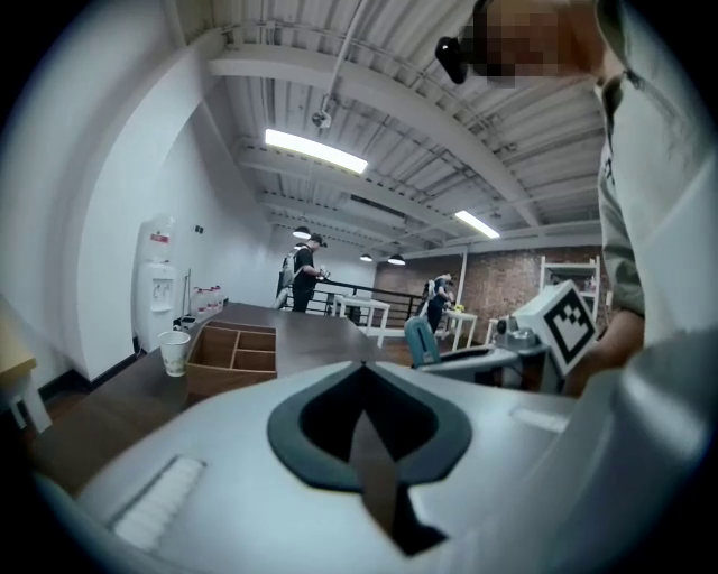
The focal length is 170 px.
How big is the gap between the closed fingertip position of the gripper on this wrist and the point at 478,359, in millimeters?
106

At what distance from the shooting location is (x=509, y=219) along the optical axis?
2.852 m

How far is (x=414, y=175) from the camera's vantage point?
2524 mm

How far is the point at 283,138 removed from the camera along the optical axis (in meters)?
1.347

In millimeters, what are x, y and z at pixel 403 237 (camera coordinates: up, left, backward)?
(1364, -1299, -4932)

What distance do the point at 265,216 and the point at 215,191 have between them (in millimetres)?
2934

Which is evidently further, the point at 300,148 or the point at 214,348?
the point at 300,148

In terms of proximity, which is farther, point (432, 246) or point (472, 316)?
point (432, 246)

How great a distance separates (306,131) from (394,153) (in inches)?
50.19

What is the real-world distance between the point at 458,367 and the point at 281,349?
22.46 inches

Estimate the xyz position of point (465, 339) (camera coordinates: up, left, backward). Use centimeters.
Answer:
(-141.8, -259.9, -370.2)

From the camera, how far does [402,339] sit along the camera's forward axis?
3534 millimetres

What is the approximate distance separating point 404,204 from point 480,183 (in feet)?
4.875

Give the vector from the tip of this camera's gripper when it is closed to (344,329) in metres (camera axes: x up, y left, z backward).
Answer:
(-0.216, 0.095, -0.838)

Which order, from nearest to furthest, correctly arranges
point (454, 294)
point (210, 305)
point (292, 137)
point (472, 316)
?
point (292, 137) → point (210, 305) → point (472, 316) → point (454, 294)

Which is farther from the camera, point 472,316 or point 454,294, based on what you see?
point 454,294

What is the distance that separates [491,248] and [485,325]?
1909 millimetres

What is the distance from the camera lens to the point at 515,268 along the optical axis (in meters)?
2.996

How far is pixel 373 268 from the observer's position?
547.2cm

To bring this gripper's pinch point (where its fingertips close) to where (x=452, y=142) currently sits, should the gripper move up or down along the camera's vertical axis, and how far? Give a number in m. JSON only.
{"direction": "up", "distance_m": 1.527}

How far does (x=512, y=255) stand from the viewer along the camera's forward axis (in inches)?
121.93

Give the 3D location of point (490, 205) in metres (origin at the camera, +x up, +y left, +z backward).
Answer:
(1.496, -2.547, -2.660)

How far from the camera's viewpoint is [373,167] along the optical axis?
252.6cm

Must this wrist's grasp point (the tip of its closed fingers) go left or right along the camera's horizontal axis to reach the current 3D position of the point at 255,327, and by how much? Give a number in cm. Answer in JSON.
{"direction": "left", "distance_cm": 29.3}

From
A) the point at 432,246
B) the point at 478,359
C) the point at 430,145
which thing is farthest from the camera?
the point at 432,246

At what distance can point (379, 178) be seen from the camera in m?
2.823

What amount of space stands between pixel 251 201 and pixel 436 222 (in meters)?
4.318
